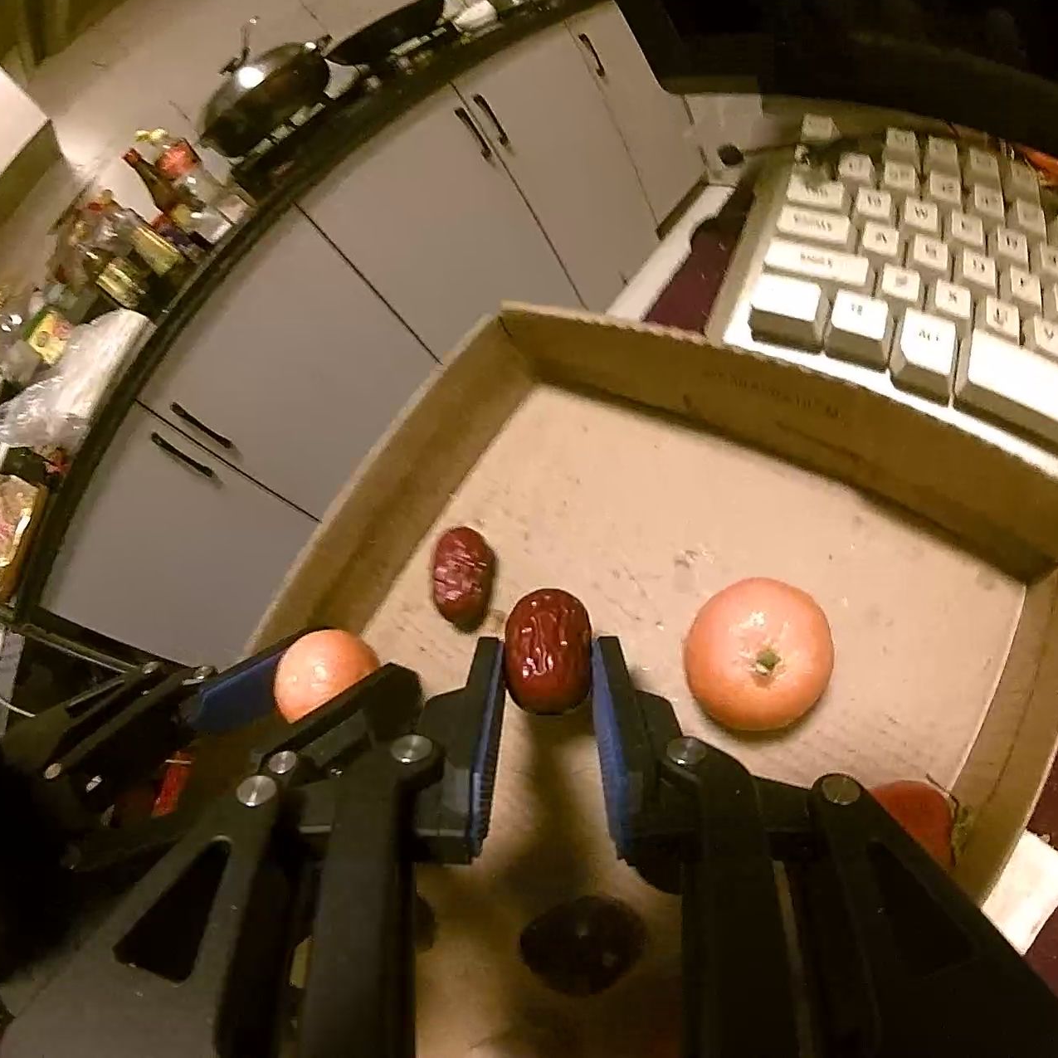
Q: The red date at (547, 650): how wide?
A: About 2.0 cm
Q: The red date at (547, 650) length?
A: About 3.0 cm
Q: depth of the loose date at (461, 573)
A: About 15.5 cm
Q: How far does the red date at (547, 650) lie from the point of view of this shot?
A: About 11.4 cm
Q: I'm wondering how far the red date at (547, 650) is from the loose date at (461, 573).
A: About 5.1 cm
